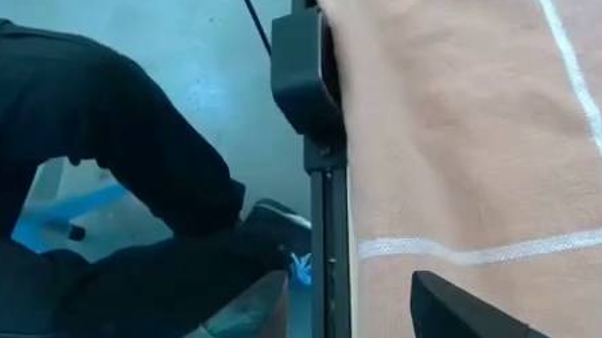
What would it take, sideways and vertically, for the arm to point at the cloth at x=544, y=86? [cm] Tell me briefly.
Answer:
Slide 10.4 centimeters right and 3.9 centimeters up.
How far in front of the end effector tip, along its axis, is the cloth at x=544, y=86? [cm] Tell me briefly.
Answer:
I'd say 13.2 centimeters.
